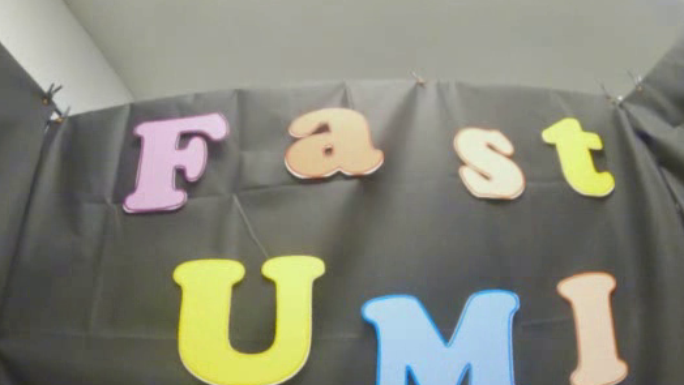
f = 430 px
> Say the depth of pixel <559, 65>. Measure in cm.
257.2cm
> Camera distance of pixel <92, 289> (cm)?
87.3cm
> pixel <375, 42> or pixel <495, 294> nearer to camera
pixel <495, 294>
